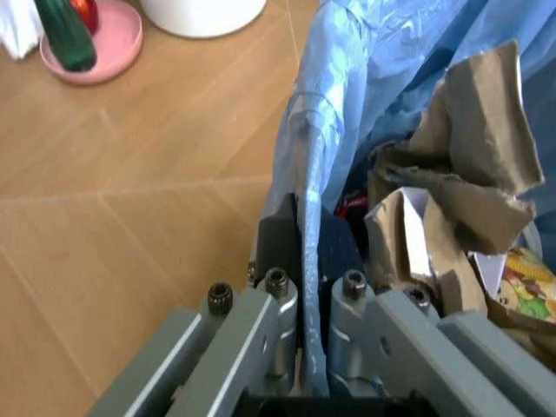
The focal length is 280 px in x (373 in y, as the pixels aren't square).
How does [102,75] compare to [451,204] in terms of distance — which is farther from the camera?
[102,75]

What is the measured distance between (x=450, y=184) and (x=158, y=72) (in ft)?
1.99

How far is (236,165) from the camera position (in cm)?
51.7

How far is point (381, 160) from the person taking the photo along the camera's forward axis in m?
0.19

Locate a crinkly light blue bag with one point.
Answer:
[365, 78]

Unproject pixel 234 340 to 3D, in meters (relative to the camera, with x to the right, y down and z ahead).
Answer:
(-0.011, 0.025, 0.071)

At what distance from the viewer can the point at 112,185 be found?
0.48m

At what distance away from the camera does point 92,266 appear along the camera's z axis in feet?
1.40

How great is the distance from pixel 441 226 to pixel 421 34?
8.8 cm

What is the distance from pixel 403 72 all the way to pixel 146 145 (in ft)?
1.55

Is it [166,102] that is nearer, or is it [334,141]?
[334,141]

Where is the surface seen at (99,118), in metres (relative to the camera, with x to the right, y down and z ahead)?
(-0.342, -0.132, 0.541)

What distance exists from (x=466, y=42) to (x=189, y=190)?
41.9cm

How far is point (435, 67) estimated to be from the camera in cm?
19.1

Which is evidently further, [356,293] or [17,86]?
[17,86]

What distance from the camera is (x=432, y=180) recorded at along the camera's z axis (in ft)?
0.51

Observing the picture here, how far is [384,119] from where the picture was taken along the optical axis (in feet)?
0.67

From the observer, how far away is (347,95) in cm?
13.9
